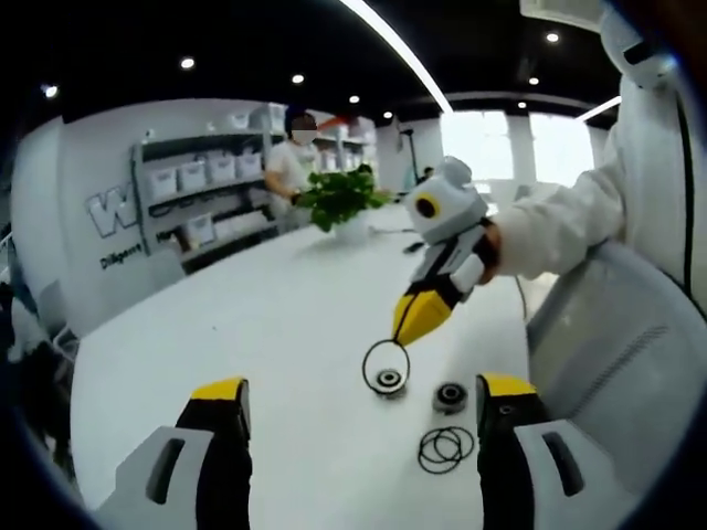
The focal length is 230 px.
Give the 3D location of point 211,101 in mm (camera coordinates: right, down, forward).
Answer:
(-1853, -2136, 1937)

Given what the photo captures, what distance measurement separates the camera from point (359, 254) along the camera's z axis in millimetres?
803

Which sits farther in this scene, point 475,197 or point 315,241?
point 315,241

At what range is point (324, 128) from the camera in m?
3.33

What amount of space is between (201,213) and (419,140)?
4.71 m

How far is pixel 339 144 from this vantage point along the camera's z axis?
3.35 metres

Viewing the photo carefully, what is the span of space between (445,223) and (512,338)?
0.769ft

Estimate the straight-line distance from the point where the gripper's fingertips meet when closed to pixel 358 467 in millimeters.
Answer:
148

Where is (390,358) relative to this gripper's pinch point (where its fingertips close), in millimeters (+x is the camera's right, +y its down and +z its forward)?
(43, 70, 209)

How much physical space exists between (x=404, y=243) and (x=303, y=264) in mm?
374

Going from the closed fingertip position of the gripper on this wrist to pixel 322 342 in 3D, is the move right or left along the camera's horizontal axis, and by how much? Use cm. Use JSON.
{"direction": "left", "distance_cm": 6.5}

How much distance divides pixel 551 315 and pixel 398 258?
1.579 ft

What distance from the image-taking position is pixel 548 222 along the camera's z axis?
0.20 meters

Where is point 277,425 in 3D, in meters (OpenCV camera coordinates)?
(-0.097, 0.187, 0.226)

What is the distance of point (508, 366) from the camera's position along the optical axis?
25.9 cm

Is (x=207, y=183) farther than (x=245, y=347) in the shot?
Yes

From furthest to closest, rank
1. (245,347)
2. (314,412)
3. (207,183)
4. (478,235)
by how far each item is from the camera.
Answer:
(207,183) → (245,347) → (314,412) → (478,235)

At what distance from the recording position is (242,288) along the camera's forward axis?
648 mm

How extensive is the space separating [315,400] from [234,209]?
2.89 metres

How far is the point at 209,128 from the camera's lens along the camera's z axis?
1.61 m

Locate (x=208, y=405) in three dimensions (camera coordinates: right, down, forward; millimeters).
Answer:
(-62, 56, 70)

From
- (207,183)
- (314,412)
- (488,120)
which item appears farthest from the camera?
(488,120)

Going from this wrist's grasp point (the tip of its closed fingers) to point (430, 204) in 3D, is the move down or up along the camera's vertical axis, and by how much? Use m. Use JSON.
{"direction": "up", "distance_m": 0.125}

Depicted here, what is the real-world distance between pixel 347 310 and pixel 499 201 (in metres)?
5.15

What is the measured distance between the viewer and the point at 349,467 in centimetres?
17.3

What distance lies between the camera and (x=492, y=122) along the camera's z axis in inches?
147.95

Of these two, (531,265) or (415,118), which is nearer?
(531,265)
